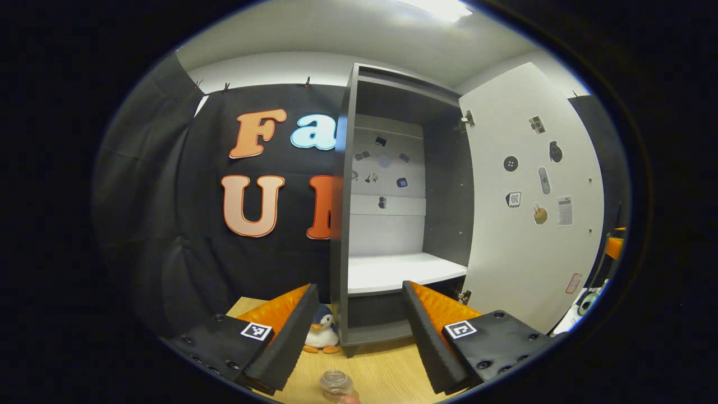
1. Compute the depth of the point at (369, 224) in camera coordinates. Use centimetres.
about 63.3 centimetres
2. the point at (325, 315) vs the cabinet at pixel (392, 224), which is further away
the cabinet at pixel (392, 224)
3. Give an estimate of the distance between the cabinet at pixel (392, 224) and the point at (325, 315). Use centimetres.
about 42.1 centimetres
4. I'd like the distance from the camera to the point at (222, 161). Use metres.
about 0.690 metres
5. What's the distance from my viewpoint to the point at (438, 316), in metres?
about 0.083 metres
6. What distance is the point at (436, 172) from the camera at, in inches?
about 24.0 inches
